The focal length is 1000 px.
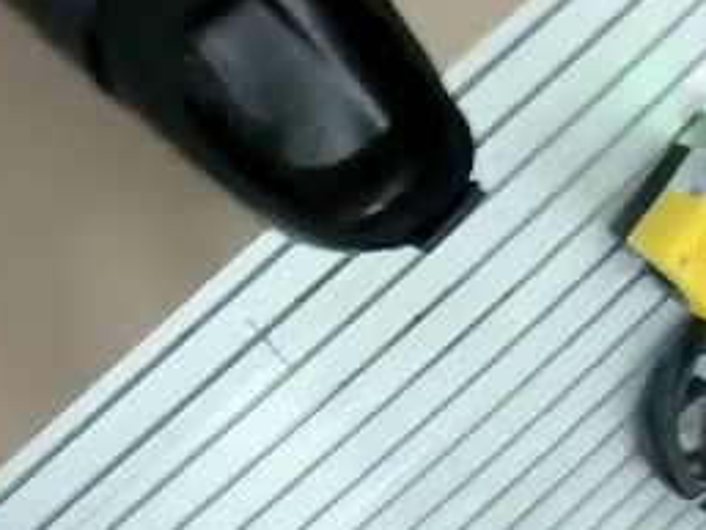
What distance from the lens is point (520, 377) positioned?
61.9 centimetres

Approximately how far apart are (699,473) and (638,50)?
301mm

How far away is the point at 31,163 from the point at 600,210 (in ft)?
1.263

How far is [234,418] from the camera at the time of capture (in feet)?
1.785

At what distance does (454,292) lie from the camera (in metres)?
0.576

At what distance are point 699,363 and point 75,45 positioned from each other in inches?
21.12

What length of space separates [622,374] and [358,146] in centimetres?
43.4

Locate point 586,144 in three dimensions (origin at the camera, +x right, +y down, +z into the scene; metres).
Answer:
(0.139, -0.072, 0.579)

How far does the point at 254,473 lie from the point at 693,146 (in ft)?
1.090

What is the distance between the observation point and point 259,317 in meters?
0.529

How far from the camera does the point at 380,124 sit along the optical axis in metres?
0.278

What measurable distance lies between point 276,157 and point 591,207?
14.57 inches

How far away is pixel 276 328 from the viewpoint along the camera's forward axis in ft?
1.755

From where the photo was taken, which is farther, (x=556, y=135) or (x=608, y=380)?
(x=608, y=380)

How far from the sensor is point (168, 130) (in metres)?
0.248

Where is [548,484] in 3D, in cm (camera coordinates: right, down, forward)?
(13.6, 14.7, 66.4)

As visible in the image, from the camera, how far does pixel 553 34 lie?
545 mm

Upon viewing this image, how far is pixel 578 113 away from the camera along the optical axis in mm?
570

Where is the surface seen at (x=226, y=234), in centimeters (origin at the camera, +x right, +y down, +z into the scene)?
(-4.5, -1.1, 35.3)
